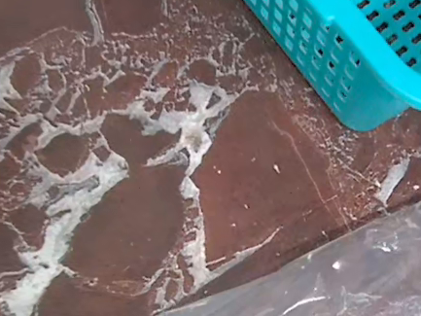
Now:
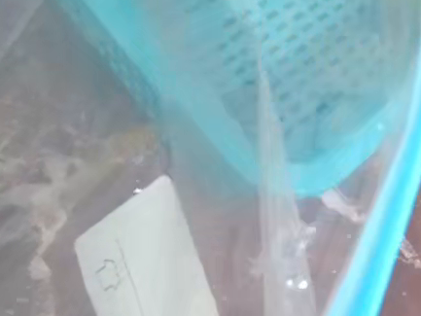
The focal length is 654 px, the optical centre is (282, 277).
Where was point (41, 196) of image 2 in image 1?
[188, 122]
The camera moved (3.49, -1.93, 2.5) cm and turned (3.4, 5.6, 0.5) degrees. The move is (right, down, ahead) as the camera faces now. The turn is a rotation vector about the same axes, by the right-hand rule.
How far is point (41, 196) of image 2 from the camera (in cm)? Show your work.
Match in image 1: (188, 122)
Lens distortion: small, but non-square pixels can throw off triangulation
Depth by eye ≈ 32.7 cm
